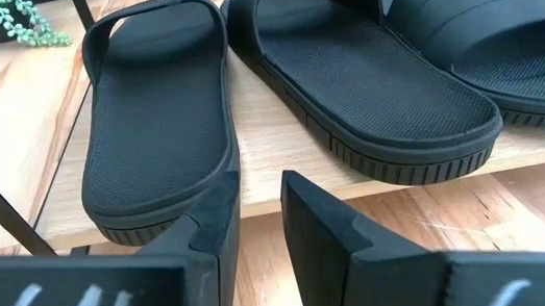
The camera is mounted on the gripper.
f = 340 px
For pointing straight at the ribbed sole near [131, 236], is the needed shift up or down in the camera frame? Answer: down
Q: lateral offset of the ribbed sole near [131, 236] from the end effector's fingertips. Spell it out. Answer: five centimetres to the left
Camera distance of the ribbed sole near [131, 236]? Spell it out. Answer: fifteen centimetres
